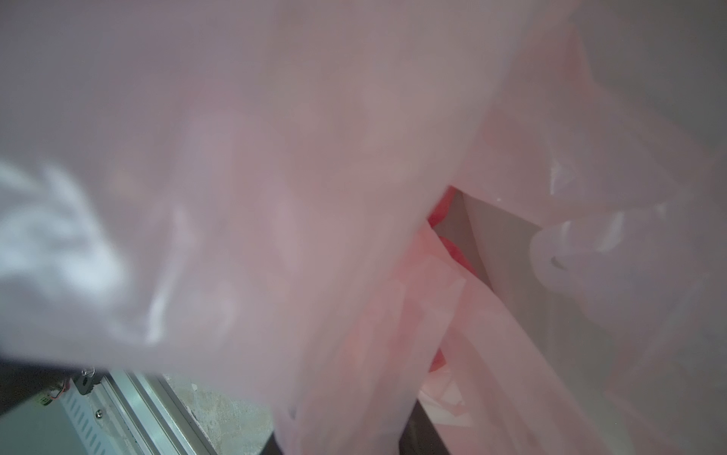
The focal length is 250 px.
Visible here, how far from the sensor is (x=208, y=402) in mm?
266

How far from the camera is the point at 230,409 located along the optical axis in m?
0.256

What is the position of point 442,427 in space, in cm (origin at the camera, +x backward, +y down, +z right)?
(-14.1, 9.8, 4.9)

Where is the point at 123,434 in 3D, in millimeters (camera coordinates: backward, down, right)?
(-295, 212, -267)

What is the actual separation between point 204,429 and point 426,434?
0.980 ft

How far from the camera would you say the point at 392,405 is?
0.246 feet

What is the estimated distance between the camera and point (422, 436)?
6.5 cm

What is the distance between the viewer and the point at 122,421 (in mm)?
299

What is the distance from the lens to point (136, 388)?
30.0 cm

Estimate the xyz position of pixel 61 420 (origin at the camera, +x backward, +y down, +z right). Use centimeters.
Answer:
(-33.2, 22.3, -38.4)

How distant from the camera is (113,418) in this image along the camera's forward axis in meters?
0.301

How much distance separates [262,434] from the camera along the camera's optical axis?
0.241m

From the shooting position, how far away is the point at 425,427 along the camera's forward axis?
6.8cm
